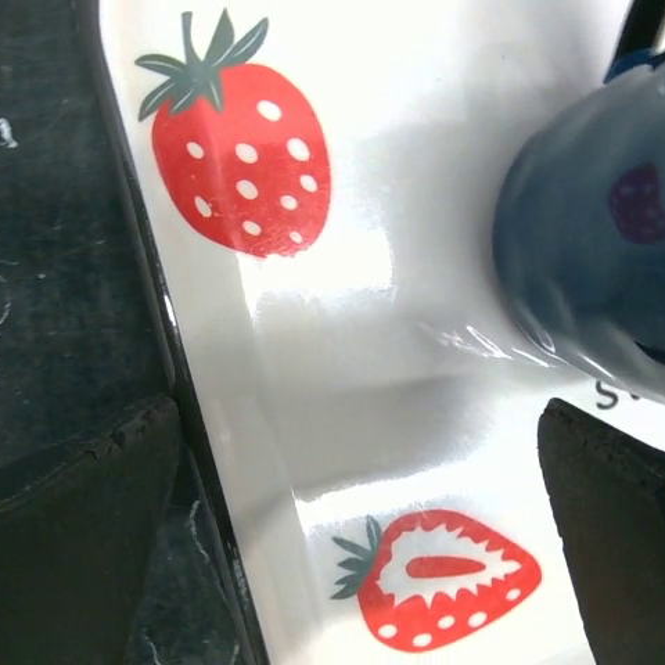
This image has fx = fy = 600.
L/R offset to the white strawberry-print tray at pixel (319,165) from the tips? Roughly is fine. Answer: left by 0.01 metres
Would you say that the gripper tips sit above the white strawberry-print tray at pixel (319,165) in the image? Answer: no
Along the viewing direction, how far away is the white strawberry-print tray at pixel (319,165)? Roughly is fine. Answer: 0.16 metres
